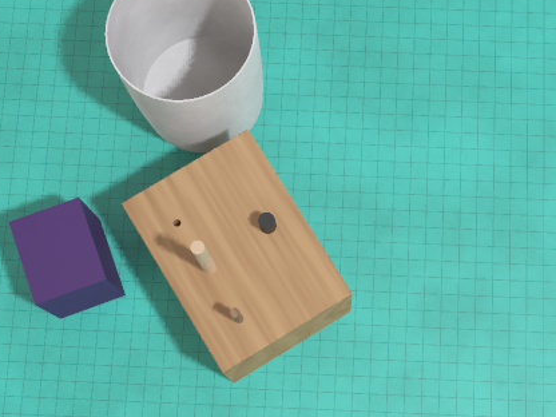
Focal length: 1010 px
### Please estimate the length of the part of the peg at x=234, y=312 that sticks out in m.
0.023 m

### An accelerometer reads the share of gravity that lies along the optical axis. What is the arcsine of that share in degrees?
75 deg

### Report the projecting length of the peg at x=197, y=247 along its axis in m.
0.051 m

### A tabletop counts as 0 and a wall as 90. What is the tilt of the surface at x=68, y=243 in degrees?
0 deg

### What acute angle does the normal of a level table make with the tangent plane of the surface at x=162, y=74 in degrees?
90 deg

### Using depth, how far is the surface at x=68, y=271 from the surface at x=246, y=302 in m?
0.103 m

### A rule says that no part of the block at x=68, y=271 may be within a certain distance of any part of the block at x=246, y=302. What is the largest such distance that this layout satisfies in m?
0.022 m

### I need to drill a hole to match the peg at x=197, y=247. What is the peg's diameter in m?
0.007 m

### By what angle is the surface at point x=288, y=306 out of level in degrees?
0 deg

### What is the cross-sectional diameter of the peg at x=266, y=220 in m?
0.009 m

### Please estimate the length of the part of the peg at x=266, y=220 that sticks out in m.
0.012 m

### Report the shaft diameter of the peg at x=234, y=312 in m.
0.005 m

